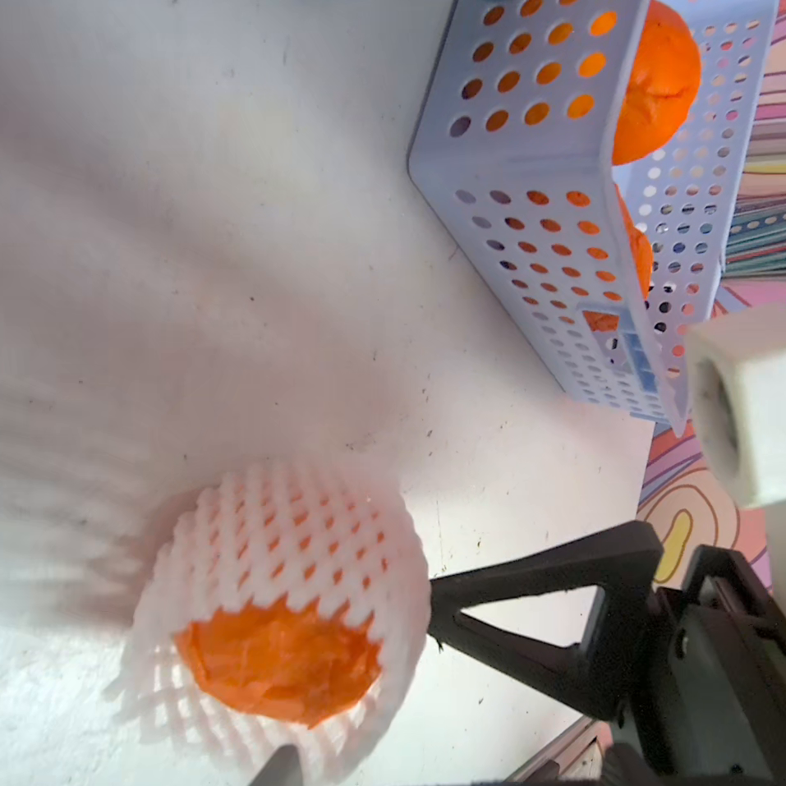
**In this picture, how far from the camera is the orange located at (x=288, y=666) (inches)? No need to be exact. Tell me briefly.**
That's 5 inches.

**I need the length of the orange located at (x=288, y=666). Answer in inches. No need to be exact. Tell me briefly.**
I'd guess 2 inches.

